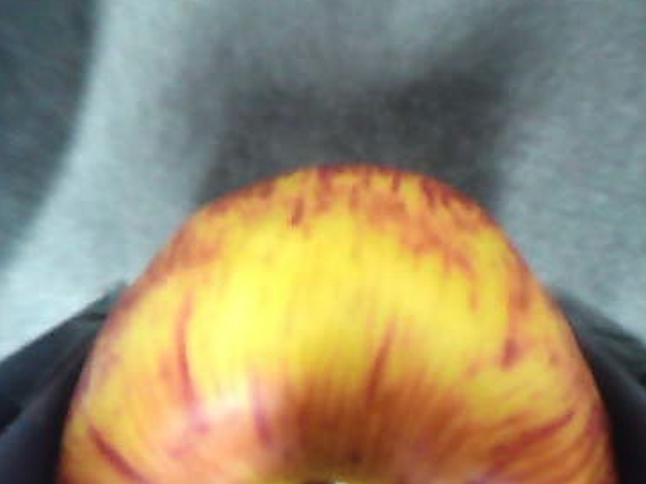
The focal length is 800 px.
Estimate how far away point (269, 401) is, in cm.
7.7
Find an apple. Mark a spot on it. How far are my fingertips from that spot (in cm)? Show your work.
Where the fingertips would meet: pixel (337, 310), depth: about 13.4 cm
Apple: pixel (342, 346), depth: about 7.8 cm
Forward = object depth - fingertip depth = 7.8 - 13.4 = -5.6 cm
Right of the fingertips: about 0.1 cm
Down from the fingertips: about -0.7 cm
Total distance = sqrt(forward^2 + right^2 + down^2) = sqrt((-5.6)^2 + 0.1^2 + (-0.7)^2) = 5.6 cm
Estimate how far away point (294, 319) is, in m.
0.079
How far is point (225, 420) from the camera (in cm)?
7.7
